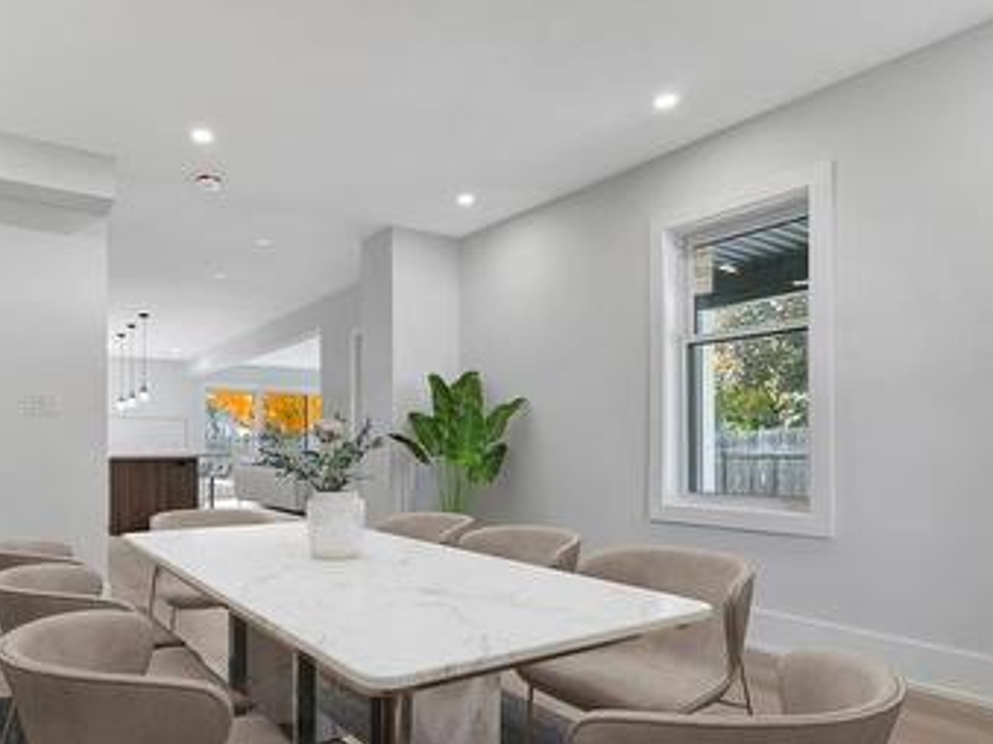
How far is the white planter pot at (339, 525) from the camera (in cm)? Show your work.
Edges: (335, 491), (335, 560)
True size ≈ 21.2 cm
Apparent size = 560 - 491 = 69 px
Focal length ≈ 690 px
Depth = focal length · true size / apparent size = 690 · 21.2 / 69 = 212.0 cm
